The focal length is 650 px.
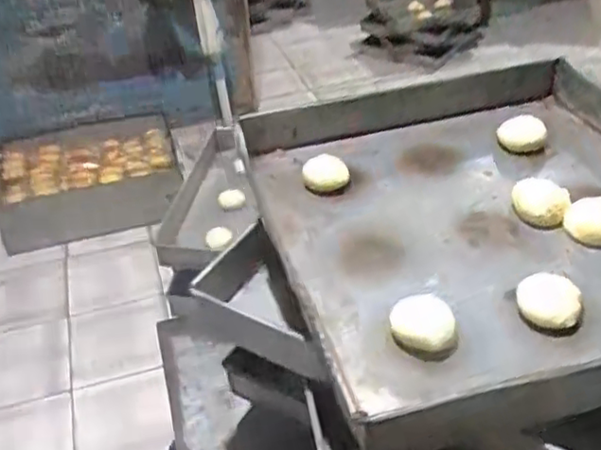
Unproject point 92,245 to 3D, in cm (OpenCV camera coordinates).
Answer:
(-79.6, 7.8, 244.5)

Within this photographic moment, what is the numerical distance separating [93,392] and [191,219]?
2.271 ft

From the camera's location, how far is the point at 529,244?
66.4 centimetres

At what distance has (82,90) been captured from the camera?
2.638 meters

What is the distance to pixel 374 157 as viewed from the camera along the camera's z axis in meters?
0.849

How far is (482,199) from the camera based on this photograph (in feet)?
2.446

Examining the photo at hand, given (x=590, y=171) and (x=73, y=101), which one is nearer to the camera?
(x=590, y=171)

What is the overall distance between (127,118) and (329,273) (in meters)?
2.198

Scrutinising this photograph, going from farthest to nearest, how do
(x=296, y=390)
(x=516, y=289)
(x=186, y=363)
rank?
(x=186, y=363) → (x=296, y=390) → (x=516, y=289)

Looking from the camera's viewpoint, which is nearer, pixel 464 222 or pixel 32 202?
pixel 464 222

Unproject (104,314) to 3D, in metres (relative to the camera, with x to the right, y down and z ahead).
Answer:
(-0.623, 0.285, 2.036)

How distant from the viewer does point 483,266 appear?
63.2cm

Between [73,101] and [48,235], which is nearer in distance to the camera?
[48,235]

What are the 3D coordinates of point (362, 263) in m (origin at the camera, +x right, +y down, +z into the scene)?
(0.066, 0.041, 0.693)

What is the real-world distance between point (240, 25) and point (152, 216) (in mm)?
807

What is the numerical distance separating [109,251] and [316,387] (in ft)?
5.964

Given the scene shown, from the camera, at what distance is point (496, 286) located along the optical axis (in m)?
0.615

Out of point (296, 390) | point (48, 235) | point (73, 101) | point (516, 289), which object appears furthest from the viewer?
point (73, 101)

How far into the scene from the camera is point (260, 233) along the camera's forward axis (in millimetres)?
703

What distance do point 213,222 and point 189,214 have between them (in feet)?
0.184

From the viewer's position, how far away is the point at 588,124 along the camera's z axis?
768mm

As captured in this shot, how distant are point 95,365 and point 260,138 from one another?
51.24 inches

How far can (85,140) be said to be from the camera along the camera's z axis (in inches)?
110.90
